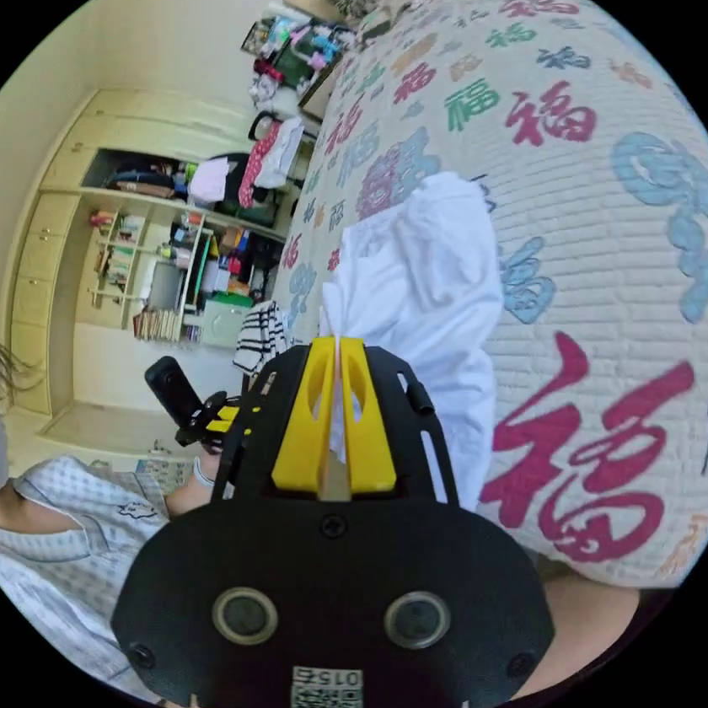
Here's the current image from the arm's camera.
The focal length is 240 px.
<question>what's the real distance the point at [164, 209] to the point at [535, 340]</question>
<answer>2.74 m</answer>
<question>how far between the point at [135, 411] and the point at [286, 215]</question>
<answer>2.92 m</answer>
<question>In three-dimensional space, how far apart are the point at [502, 319] and the point at [243, 288]?</question>
<answer>2.63 m</answer>
<question>For the point at [135, 411] and the point at [164, 209], whose distance to the camera is larger?</question>
<answer>the point at [135, 411]</answer>
<question>Figure out the depth difference between the point at [140, 238] and the closer point at [535, 340]</question>
<answer>1.49 m</answer>
<question>How far away does the point at [286, 215] sit from the point where this was shot?</question>
<answer>2.17 m</answer>
<question>Who's farther from the camera here, the point at [502, 319] or the point at [243, 288]?</question>
<answer>the point at [243, 288]</answer>
